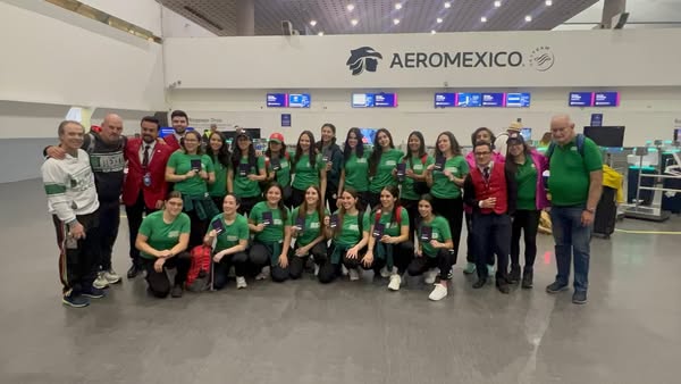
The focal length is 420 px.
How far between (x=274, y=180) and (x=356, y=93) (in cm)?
793

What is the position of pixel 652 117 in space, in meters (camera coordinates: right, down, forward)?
(8.21, -1.96, 10.98)

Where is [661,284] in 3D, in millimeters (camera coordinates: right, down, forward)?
(3061, 883, 3979)

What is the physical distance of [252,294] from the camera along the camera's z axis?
3.67 m

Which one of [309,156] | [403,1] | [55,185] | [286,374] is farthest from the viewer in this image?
[403,1]

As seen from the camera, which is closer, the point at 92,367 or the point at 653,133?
the point at 92,367

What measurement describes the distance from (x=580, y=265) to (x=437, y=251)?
3.88ft

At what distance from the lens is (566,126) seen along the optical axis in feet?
11.1

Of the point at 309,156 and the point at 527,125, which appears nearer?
the point at 309,156

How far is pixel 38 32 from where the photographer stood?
8.63 meters

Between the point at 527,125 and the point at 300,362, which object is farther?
the point at 527,125

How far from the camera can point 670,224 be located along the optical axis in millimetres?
6570

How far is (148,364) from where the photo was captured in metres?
2.55

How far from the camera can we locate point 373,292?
374cm

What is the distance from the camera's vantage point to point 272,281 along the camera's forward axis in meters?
4.01

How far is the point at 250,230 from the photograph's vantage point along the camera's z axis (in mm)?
4020

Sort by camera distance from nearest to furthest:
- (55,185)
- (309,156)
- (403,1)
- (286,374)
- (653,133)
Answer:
1. (286,374)
2. (55,185)
3. (309,156)
4. (653,133)
5. (403,1)

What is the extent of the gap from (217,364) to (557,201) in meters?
2.96

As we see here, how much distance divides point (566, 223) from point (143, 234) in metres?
3.66

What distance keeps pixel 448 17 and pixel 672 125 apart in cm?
908

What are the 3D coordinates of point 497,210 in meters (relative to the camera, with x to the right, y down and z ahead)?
(1.38, 0.16, 3.65)

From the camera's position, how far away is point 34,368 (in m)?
2.51

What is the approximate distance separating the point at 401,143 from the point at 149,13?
26.5ft
